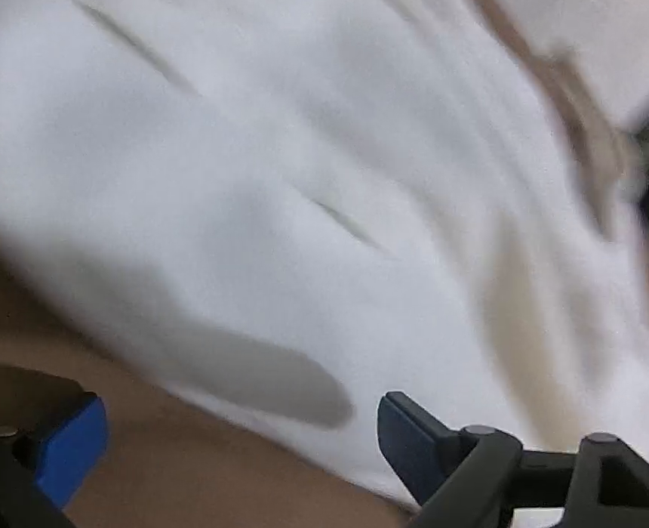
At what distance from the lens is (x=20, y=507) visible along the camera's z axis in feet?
0.217

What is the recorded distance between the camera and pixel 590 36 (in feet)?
2.413

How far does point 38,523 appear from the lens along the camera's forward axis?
0.064 meters

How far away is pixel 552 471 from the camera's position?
8.9 cm
